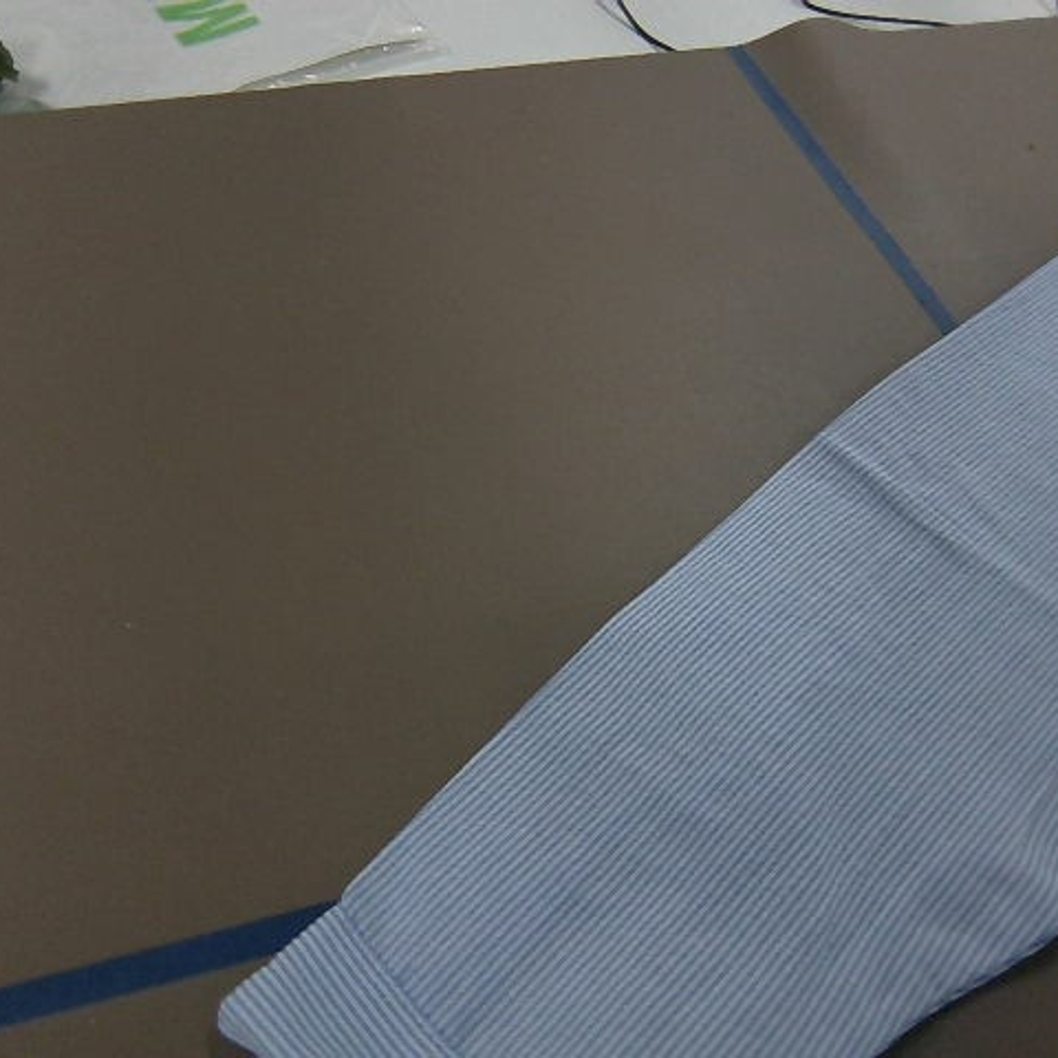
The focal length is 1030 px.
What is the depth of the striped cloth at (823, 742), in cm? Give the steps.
True size ~ 15.4 cm
Edges: (690, 554), (989, 977)
Size in pixels = sqrt((989 - 690)**2 + (977 - 554)**2) = 518 px
Distance = focal length * true size / size in pixels = 1030 * 15.4 / 518 = 30.6 cm
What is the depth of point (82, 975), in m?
0.264
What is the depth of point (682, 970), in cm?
27.4
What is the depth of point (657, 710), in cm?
32.2
